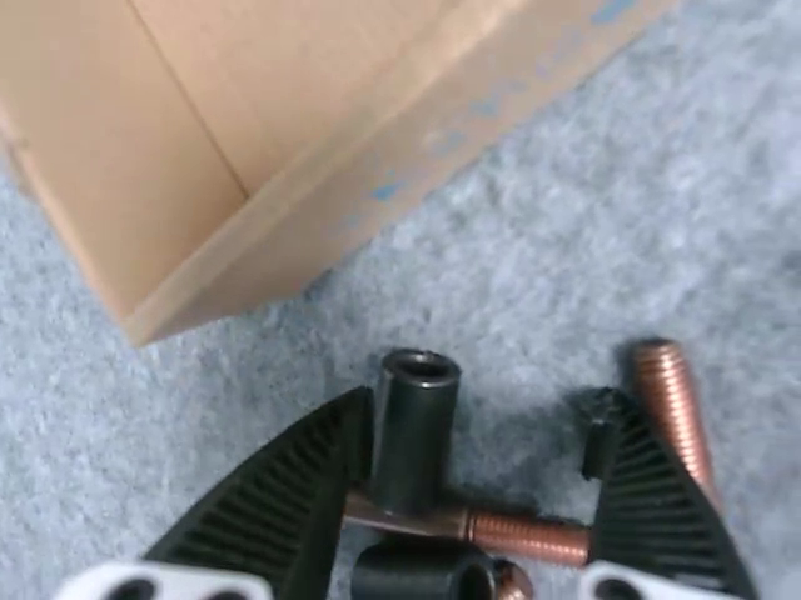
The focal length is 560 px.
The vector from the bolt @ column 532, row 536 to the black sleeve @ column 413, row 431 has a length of 3 cm.
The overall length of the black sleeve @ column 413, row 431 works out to 4 cm.
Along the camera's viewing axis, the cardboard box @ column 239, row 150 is 13 cm out.
